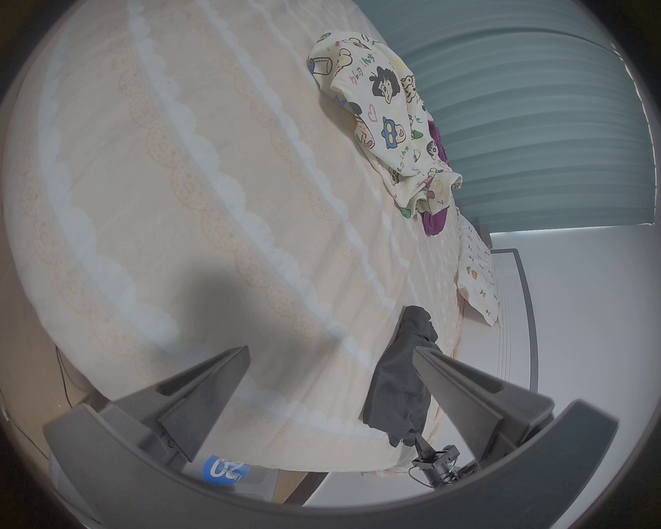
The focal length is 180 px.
<question>So how far away from us is the surface at (473, 237) in this picture, in centimetres?</question>
<answer>95.3 cm</answer>
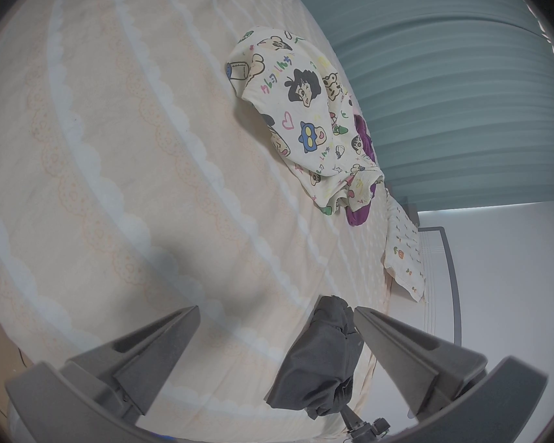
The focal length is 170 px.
<question>So how far away from us is the surface at (365, 243) in this picture, in centimetres?</question>
<answer>49.3 cm</answer>
